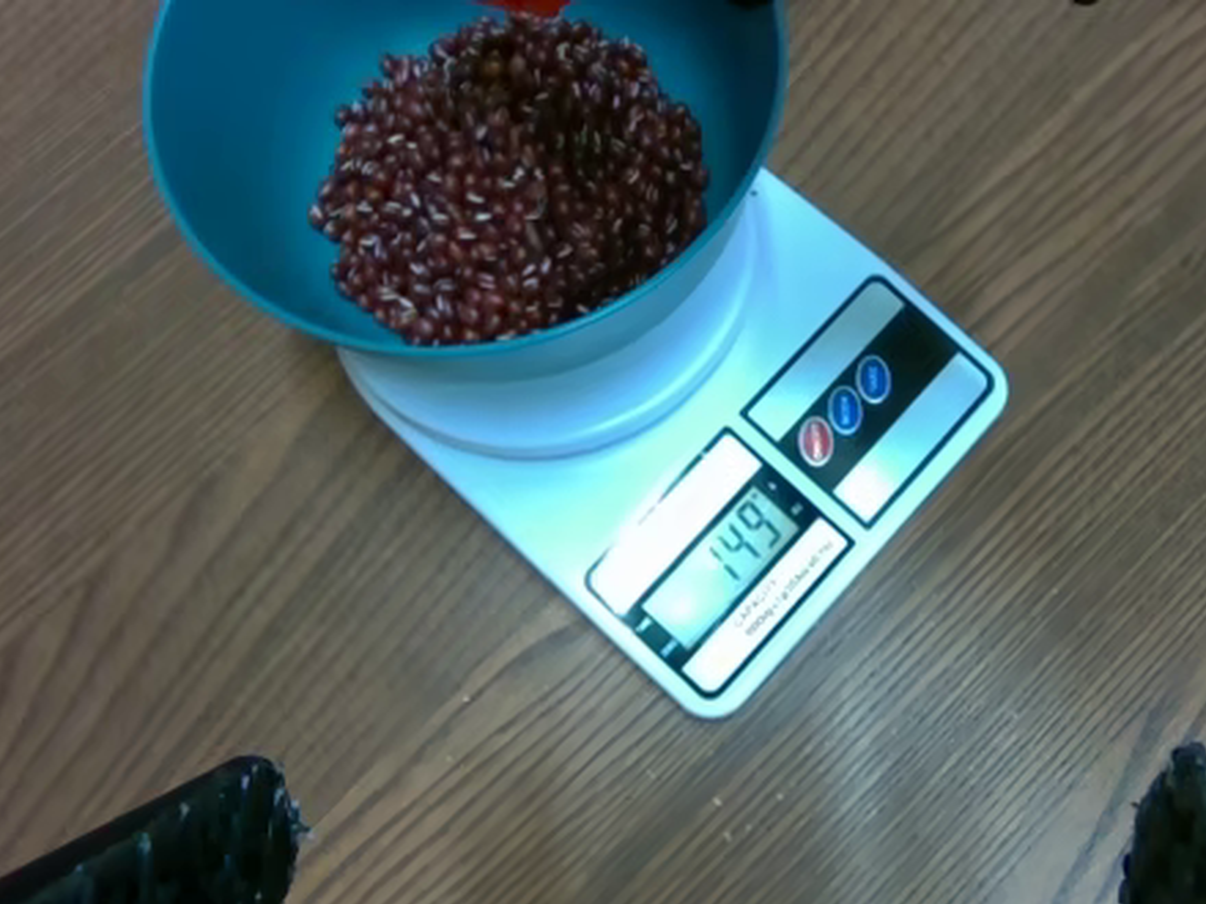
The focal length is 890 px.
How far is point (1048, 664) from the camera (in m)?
0.286
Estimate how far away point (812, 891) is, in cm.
27.1
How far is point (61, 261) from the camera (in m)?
0.331
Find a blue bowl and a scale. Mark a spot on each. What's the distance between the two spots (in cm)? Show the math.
Blue bowl: at (259, 64), depth ≈ 25.7 cm
Scale: at (703, 469), depth ≈ 28.3 cm
Offset across the image ≈ 17.5 cm
Depth offset = 28.3 - 25.7 = 2.6 cm
Distance = √(offset across the image² + depth offset²) = √(17.5² + 2.6²) = 17.7 cm
